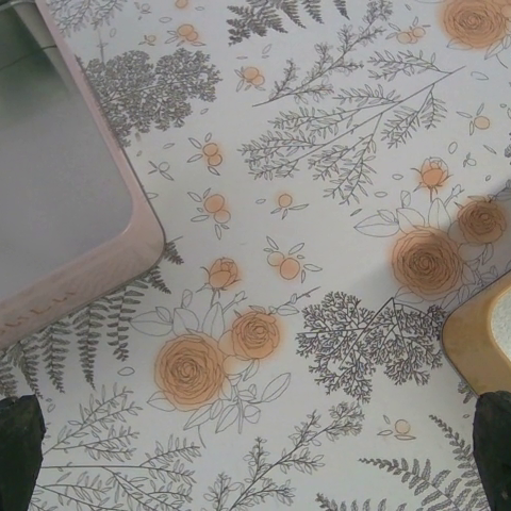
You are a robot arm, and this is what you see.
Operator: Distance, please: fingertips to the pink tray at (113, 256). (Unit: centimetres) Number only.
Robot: 15.9
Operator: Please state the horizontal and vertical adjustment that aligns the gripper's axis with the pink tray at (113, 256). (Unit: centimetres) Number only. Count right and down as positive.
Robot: (-7.1, 2.8)
